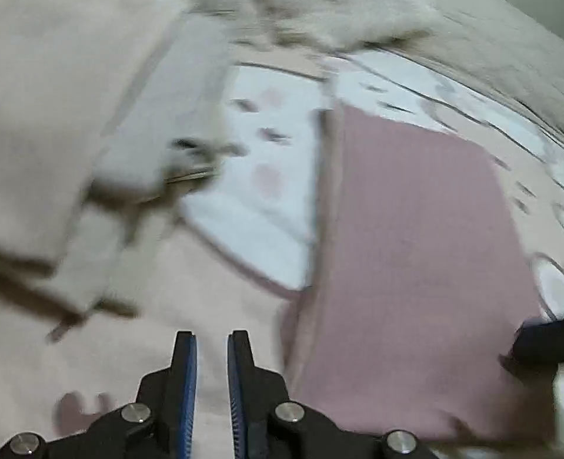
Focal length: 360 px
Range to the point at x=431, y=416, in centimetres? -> 20.2 cm
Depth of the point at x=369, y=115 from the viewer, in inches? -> 18.5 in
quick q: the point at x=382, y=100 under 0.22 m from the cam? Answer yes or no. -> no
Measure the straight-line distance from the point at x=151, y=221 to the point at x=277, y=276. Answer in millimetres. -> 98 mm
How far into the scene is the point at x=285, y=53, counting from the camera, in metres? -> 0.536 m
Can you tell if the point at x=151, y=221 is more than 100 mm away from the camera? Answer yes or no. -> yes
